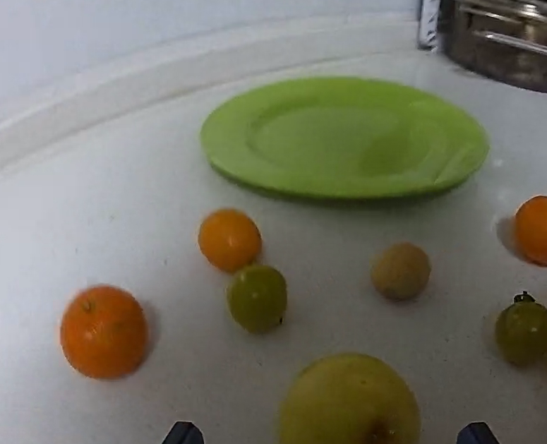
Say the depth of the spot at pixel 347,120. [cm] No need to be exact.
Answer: 37 centimeters
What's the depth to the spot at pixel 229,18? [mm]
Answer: 464 millimeters
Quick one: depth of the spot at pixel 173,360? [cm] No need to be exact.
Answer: 19 centimeters
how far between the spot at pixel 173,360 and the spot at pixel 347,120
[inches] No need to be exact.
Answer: 10 inches
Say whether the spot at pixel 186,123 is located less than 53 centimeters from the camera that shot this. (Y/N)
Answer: Y
